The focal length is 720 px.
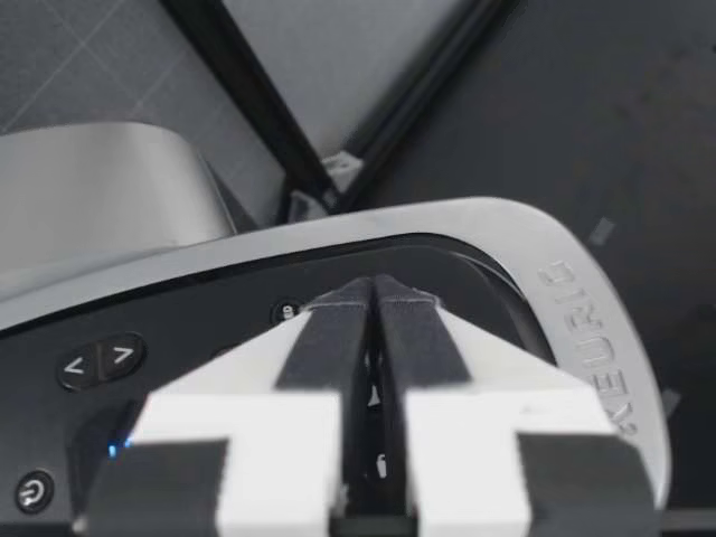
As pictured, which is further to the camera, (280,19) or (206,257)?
(280,19)

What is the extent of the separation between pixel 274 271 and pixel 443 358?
10.2cm

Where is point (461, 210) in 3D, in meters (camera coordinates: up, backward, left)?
(0.014, -0.184, -0.021)

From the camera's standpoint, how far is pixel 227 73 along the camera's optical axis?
36.3 cm

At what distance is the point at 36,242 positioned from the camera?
0.20 metres

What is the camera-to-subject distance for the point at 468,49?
1.744ft

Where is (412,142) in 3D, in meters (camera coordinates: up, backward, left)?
(0.088, -0.512, -0.023)

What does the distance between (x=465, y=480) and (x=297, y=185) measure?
0.40 meters

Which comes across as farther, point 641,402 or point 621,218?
point 621,218

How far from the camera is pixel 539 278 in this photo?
17.5cm

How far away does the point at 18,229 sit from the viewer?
0.20 metres

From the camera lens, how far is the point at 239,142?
1.336 feet

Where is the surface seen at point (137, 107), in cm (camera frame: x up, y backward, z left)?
(7.6, -34.4, 11.7)

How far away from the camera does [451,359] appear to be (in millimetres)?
79

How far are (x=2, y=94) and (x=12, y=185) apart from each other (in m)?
0.10

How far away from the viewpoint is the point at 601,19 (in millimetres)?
532

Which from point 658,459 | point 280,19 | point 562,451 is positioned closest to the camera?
point 562,451

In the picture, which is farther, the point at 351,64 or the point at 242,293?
the point at 351,64

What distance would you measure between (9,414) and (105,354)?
27 mm

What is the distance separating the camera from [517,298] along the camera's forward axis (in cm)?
17.3

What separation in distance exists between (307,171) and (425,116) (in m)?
0.12

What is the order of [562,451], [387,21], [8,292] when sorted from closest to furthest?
1. [562,451]
2. [8,292]
3. [387,21]

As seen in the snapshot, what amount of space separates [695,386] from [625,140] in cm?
17.4
